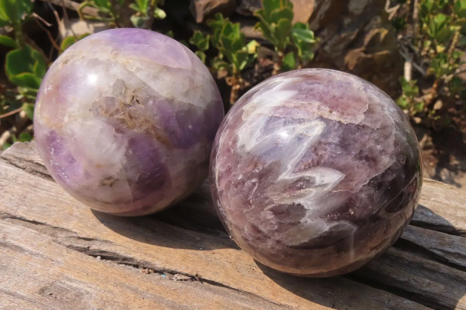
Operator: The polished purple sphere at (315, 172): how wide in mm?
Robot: 98
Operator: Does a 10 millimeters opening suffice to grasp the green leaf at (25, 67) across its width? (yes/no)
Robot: no
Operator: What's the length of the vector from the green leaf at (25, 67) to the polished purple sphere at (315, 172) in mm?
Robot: 223
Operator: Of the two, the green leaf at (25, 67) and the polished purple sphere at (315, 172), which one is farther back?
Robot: green leaf
